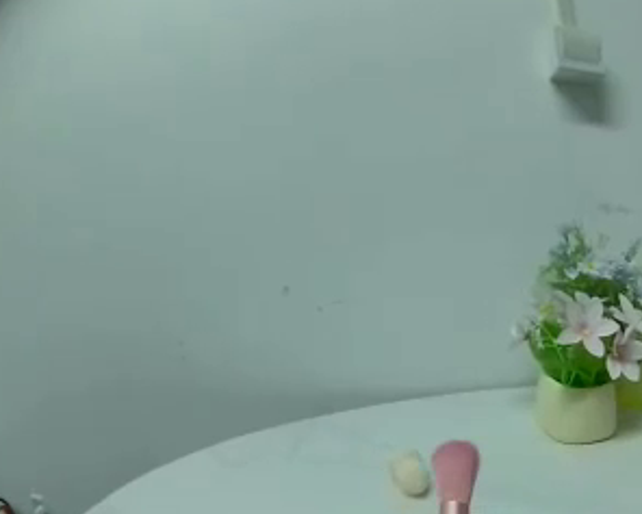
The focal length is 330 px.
Give me the depth of the surface at [150, 428].
a: 51.5 centimeters b: 36.2 centimeters c: 104.7 centimeters d: 73.5 centimeters
-> d: 73.5 centimeters
The surface at [447, 131] — depth?
a: 53.1 centimeters b: 34.5 centimeters
-> a: 53.1 centimeters
How far does the camera sit from the surface at [191, 350]?
a: 35.2 centimeters b: 68.1 centimeters
-> b: 68.1 centimeters
Based on this photo, what's the distance between the surface at [554, 300] and the surface at [150, 428]?
a: 42.0 centimeters b: 88.4 centimeters
-> b: 88.4 centimeters
Tell me the distance from the viewpoint to the surface at [554, 300].
a: 37.0 centimeters b: 23.1 centimeters c: 59.2 centimeters
-> a: 37.0 centimeters
Between the surface at [393, 96] and the surface at [547, 361], what's closest to the camera?
a: the surface at [393, 96] b: the surface at [547, 361]
-> b: the surface at [547, 361]
